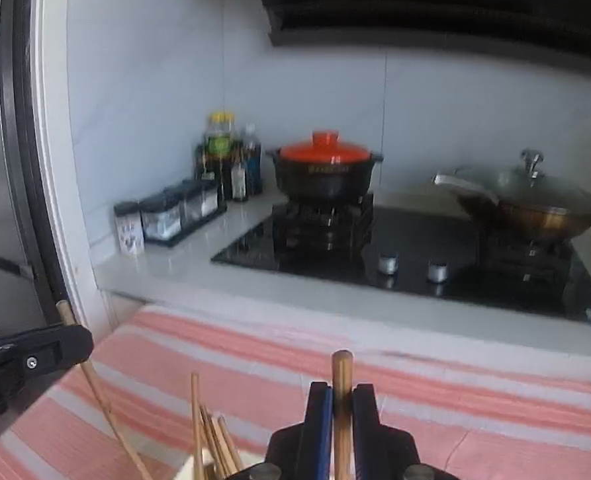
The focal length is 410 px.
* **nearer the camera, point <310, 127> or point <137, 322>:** Point <137, 322>.
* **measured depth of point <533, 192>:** 63 centimeters.
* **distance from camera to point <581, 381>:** 47 centimeters.
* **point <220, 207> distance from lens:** 105 centimeters.
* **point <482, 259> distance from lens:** 73 centimeters.
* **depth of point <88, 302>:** 78 centimeters.
